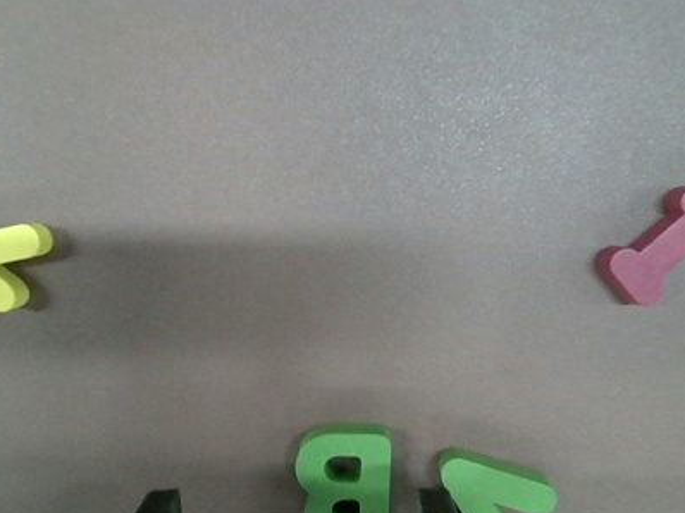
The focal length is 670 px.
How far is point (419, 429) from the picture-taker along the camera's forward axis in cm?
17.8

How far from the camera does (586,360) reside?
17.6 cm

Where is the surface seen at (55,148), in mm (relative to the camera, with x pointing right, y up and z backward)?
(-73, 27, -170)

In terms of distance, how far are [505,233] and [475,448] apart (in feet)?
0.192

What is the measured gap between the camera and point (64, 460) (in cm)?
17.7

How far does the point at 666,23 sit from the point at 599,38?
17 millimetres

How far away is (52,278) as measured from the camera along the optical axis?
17.3 centimetres

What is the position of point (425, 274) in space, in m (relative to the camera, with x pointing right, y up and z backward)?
(0.022, -0.005, -0.174)

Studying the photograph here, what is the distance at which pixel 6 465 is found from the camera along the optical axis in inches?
6.96

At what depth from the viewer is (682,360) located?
17.7 centimetres

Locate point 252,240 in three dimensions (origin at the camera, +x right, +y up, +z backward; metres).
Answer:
(-0.023, 0.004, -0.173)

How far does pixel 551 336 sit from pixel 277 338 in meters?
0.072

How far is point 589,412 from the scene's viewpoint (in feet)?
0.582

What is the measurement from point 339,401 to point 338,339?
0.017m

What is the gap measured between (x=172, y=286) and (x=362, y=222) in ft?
0.170

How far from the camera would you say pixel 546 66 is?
17.0cm

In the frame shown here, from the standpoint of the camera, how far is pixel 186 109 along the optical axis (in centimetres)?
17.0

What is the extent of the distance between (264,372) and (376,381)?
0.098ft
